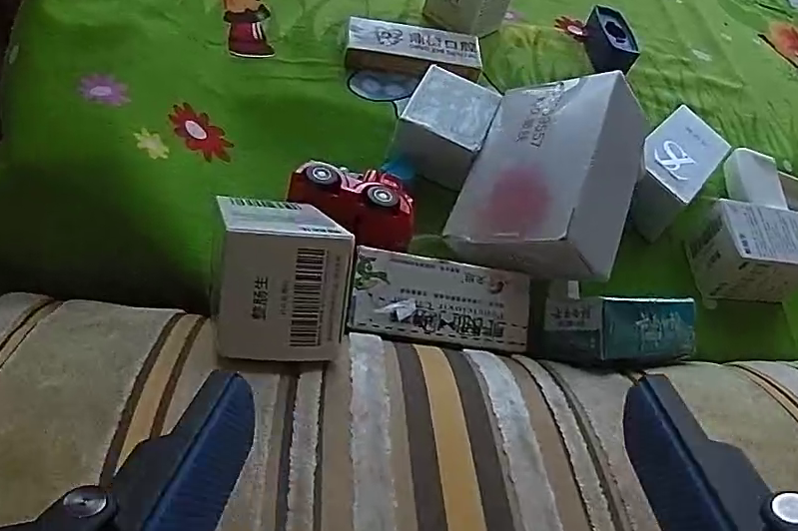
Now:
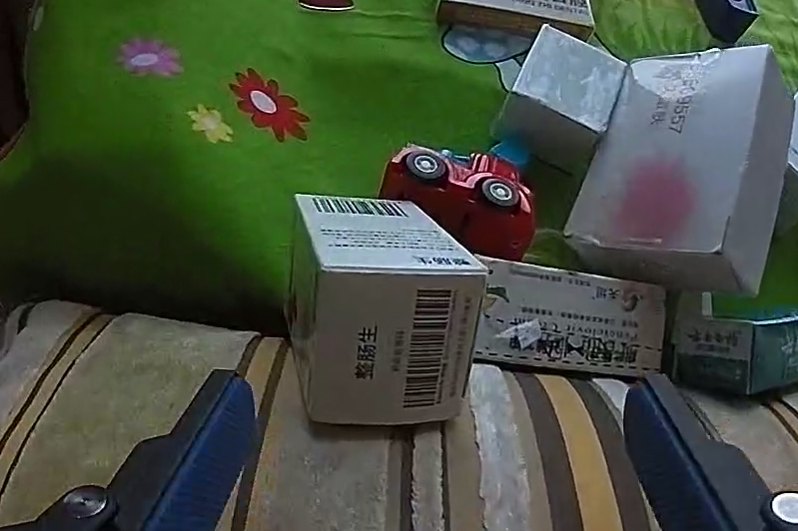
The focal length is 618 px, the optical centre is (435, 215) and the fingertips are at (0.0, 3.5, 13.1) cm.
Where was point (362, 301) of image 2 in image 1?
[256, 255]
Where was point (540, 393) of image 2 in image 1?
[413, 359]
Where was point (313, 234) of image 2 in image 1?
[225, 217]
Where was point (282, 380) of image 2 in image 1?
[197, 340]
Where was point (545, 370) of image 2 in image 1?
[421, 341]
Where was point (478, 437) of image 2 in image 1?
[353, 375]
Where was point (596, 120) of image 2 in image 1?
[472, 141]
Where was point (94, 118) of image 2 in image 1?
[58, 135]
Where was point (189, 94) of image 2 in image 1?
[135, 120]
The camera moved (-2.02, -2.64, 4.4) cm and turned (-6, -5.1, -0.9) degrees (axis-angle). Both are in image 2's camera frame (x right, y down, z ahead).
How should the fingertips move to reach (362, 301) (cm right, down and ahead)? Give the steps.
Match in image 1: (256, 255)
Lens distortion: small
Without the rotation = (256, 255) rotated by (6, 5.1, 0.9) degrees = (314, 188)
Disparity in y = 188 - 301 = -113 px
Pixels from centre = 188 - 215 = -27 px
Depth = (focal length * move down - pixels from centre * move ahead) / disparity = (618 * (-2.64) - (-27) * 4.4) / (-113) = (-1631.52 - (-118.8)) / (-113) = -1512.72 / (-113) = 13.4 cm
Right of the camera = (x - centre x) * depth / focal length = (362 - 435) * 13.4 / 618 = -1.6 cm
Down from the camera = (y - centre y) * depth / focal length = (301 - 215) * 13.4 / 618 = 1.9 cm
From the fingertips = (right, down, depth) - fingertips = (-1.6, 1.9, 13.4) - (0.0, 3.5, 13.1) = (-1.6, -1.6, 0.3) cm
Between the fingers? maybe
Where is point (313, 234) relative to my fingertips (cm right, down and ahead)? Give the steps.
Match in image 1: (225, 217)
Lens distortion: small
Without the rotation = (225, 217) rotated by (6, 5.1, 0.9) degrees = (284, 150)
Disparity in y = 150 - 234 = -84 px
Pixels from centre = 150 - 215 = -65 px
Depth = (focal length * move down - pixels from centre * move ahead) / disparity = (618 * (-2.64) - (-65) * 4.4) / (-84) = (-1631.52 - (-286)) / (-84) = -1345.52 / (-84) = 16.0 cm
Right of the camera = (x - centre x) * depth / focal length = (313 - 435) * 16.0 / 618 = -3.2 cm
Down from the camera = (y - centre y) * depth / focal length = (234 - 215) * 16.0 / 618 = 0.5 cm
From the fingertips = (right, down, depth) - fingertips = (-3.2, 0.5, 16.0) - (0.0, 3.5, 13.1) = (-3.2, -3.0, 2.9) cm
Between the fingers? no
